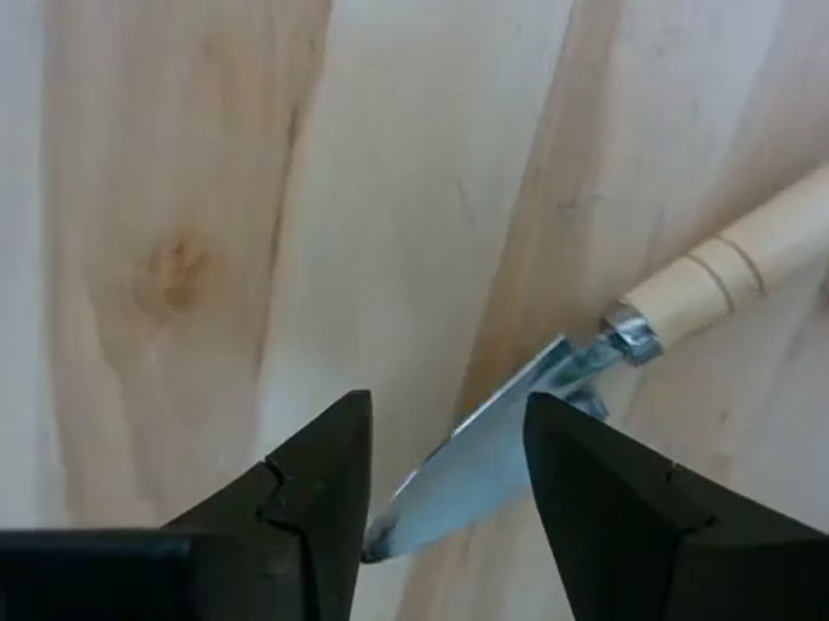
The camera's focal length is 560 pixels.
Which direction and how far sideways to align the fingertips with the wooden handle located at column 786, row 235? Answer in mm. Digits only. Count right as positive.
+88
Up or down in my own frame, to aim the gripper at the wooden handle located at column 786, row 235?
up
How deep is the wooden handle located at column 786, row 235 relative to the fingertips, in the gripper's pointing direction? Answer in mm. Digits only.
44
